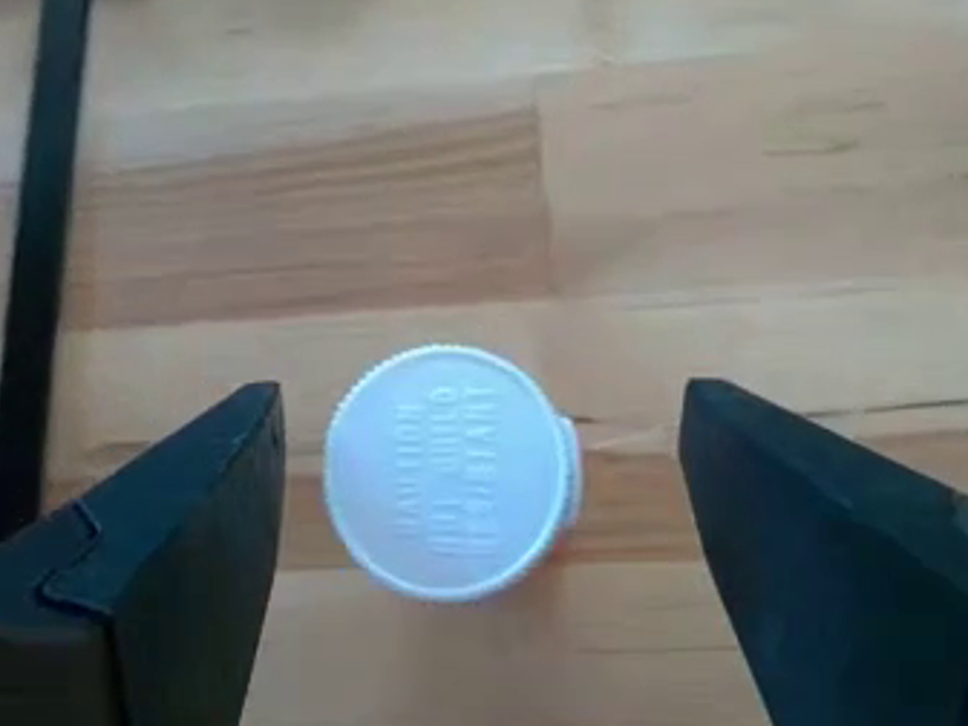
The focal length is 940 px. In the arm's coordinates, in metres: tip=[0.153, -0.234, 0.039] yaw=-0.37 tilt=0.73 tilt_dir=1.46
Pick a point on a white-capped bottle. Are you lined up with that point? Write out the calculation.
White-capped bottle: at (453, 468)
Spot straight below the gripper: (502, 418)
Offset right in the image: about -0.004 m
Offset up in the image: about -0.007 m
Image right, in the arm's axes = (cos(yaw), sin(yaw)) = (cos(-0.37), sin(-0.37)) = (0.932, -0.362)
Image up, in the arm's axes = (-sin(yaw), cos(yaw)) = (0.362, 0.932)
Move = offset right * image right + offset up * image up = -0.004 * (0.932, -0.362) + (-0.007) * (0.362, 0.932) = (-0.006, -0.005) m
New position = tip + move = (0.153, -0.234) + (-0.006, -0.005) = (0.147, -0.239) m
Distance to move = sqrt((-0.006)^2 + (-0.005)^2) = 0.008 m
Lined up (within 0.02 m)? 0.008 < 0.02, so yes
